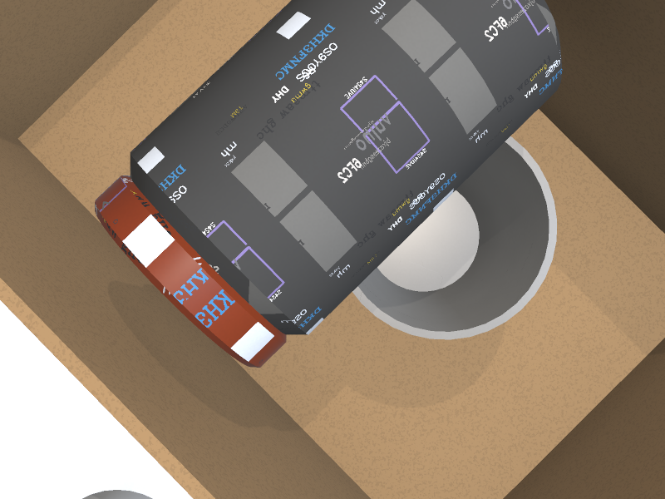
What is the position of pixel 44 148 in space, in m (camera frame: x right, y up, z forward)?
(-0.142, 0.050, 0.386)

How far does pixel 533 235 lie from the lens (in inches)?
12.30

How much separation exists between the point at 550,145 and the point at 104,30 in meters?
0.220

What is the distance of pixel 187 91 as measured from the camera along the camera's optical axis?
38.6cm

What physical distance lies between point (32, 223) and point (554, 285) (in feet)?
0.783

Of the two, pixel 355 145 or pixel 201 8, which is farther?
pixel 201 8

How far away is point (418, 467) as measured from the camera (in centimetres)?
38.0

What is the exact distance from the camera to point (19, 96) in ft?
1.163

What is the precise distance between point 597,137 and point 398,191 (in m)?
0.163

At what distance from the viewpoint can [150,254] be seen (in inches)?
8.57

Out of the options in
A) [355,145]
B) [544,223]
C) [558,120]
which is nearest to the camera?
[355,145]

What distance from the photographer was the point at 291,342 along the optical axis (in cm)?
38.2

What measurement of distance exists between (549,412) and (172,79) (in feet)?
0.805

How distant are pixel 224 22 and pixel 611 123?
7.44 inches

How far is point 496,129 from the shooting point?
0.240 metres

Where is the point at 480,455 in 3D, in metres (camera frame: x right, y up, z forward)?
(0.071, -0.099, 0.379)

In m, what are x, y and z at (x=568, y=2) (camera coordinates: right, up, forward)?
(0.083, 0.087, 0.276)

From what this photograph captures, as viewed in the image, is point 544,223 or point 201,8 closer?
point 544,223

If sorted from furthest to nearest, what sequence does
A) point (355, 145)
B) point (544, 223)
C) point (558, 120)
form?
point (558, 120) → point (544, 223) → point (355, 145)

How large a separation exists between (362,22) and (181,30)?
190 millimetres

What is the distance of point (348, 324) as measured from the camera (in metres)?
0.382

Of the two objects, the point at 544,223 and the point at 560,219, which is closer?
the point at 544,223

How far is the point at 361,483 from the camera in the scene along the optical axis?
38.0 centimetres
